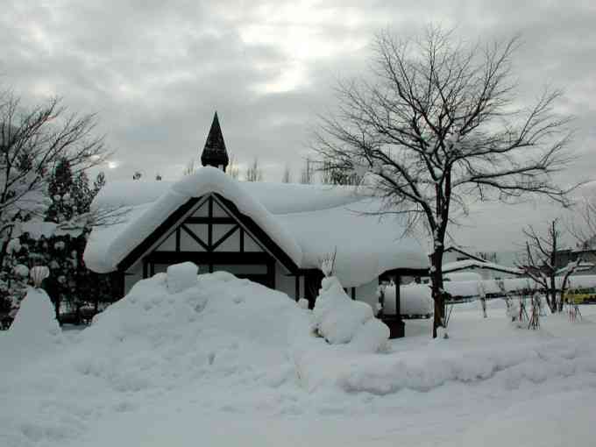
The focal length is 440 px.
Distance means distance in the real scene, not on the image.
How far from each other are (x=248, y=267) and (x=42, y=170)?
664 cm

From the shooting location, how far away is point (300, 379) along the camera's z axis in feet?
21.9

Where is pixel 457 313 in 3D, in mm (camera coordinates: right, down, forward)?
(8524, 4814, 23516)

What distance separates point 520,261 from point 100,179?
21.8 metres

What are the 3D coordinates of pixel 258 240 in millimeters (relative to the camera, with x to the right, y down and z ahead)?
(-1212, 531, 13641)

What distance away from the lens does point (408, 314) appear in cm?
1842

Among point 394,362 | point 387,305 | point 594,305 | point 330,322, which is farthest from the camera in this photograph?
point 594,305

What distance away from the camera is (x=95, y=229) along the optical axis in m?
16.0

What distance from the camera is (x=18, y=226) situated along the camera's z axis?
10297 millimetres

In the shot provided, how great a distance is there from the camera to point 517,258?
75.9 ft

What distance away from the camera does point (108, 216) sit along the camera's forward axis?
12688 millimetres

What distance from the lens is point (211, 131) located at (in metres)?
19.7

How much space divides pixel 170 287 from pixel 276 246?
4.39 metres

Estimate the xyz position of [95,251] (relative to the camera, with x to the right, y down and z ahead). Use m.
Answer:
(-6.57, 0.92, 14.22)

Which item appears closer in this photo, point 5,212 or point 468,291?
point 5,212

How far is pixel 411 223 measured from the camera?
13289 millimetres

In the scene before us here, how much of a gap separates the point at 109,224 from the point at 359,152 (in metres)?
8.51

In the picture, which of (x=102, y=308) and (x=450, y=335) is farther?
(x=102, y=308)

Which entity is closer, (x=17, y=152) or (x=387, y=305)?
(x=17, y=152)

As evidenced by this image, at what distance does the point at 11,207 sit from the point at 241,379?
7.10m

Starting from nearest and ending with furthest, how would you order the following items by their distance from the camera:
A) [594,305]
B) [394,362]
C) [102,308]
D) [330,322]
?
[394,362] < [330,322] < [102,308] < [594,305]

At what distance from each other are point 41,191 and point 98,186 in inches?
478

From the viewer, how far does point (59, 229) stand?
11.9 metres
